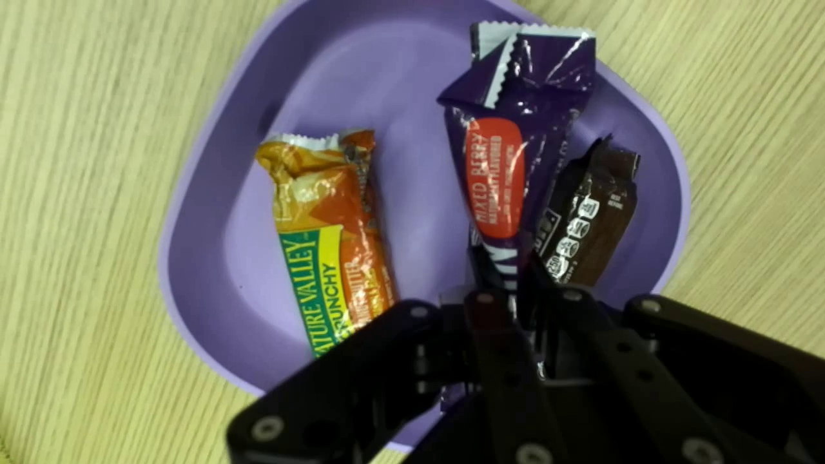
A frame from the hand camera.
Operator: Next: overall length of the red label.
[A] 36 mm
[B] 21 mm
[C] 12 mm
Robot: A
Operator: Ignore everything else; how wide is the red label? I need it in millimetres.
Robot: 17 mm
